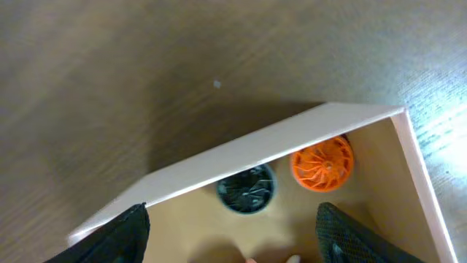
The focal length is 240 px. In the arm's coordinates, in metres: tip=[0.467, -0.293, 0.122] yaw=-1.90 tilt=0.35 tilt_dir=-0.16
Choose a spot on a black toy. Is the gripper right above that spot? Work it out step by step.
Black toy: at (246, 187)
Where the gripper would land: (242, 153)
Error right in the picture ≈ 0.005 m
Error up in the picture ≈ -0.025 m
Picture right, in the arm's axes = (cos(yaw), sin(yaw)) = (cos(-1.90), sin(-1.90)) = (-0.323, -0.946)
Picture up, in the arm's axes = (-sin(yaw), cos(yaw)) = (0.946, -0.323)
Move = error right × picture right + error up × picture up = 0.005 × (-0.323, -0.946) + (-0.025) × (0.946, -0.323) = (-0.025, 0.003) m
Goal = tip + move = (0.467, -0.293) + (-0.025, 0.003) = (0.442, -0.290) m
Length of the move = √((-0.025)² + 0.003²) = 0.025 m
Lined up (within 0.02 m)? 0.025 ≥ 0.02, so no
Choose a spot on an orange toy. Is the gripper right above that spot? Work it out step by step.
Orange toy: at (323, 164)
Where the gripper would land: (242, 153)
Error right in the picture ≈ 0.068 m
Error up in the picture ≈ -0.002 m
Picture right, in the arm's axes = (cos(yaw), sin(yaw)) = (cos(-1.90), sin(-1.90)) = (-0.323, -0.946)
Picture up, in the arm's axes = (-sin(yaw), cos(yaw)) = (0.946, -0.323)
Move = error right × picture right + error up × picture up = 0.068 × (-0.323, -0.946) + (-0.002) × (0.946, -0.323) = (-0.024, -0.064) m
Goal = tip + move = (0.467, -0.293) + (-0.024, -0.064) = (0.443, -0.357) m
Length of the move = √((-0.024)² + (-0.064)²) = 0.068 m
Lined up (within 0.02 m)? 0.068 ≥ 0.02, so no
